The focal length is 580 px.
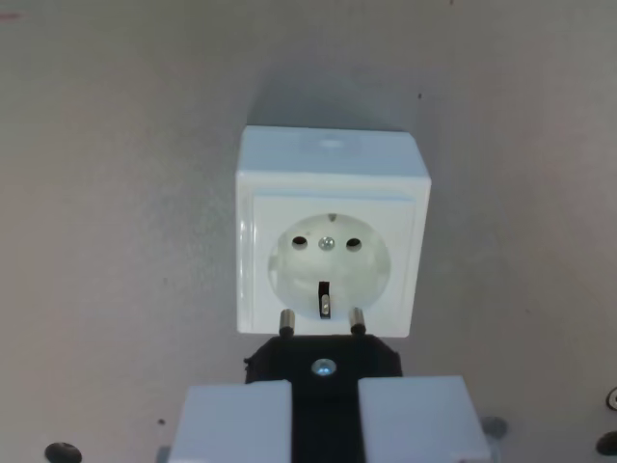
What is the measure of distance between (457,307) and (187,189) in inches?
4.99

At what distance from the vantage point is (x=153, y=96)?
21.0 cm

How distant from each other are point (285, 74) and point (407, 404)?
0.460ft

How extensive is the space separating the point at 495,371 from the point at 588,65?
5.56 inches

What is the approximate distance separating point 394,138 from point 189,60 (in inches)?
3.08

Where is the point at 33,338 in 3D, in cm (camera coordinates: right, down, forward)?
(-12.1, 4.4, 25.3)

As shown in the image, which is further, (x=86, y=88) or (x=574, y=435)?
(x=574, y=435)

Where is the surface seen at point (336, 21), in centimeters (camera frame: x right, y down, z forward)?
(0.8, -7.4, 20.2)

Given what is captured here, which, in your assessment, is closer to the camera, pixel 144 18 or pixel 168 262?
pixel 144 18

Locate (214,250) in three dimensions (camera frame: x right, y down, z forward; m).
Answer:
(-0.040, 0.005, 0.238)

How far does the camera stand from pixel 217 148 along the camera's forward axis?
21.9 centimetres

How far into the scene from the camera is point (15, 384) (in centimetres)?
26.3

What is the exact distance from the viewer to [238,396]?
0.104m

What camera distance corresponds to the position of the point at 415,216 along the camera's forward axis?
185 mm

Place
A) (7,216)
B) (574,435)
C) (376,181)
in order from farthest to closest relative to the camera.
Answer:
(574,435)
(7,216)
(376,181)

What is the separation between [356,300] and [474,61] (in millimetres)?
96

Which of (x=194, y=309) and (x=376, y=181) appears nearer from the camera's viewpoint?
(x=376, y=181)

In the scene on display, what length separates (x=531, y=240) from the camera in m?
0.244

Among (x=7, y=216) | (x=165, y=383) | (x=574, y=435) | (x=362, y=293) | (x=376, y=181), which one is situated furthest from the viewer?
(x=574, y=435)

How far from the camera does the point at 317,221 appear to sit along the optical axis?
7.74 inches

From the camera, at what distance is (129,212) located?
22.9 cm

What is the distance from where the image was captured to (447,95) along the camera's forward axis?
21.4 centimetres

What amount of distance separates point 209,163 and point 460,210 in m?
0.102
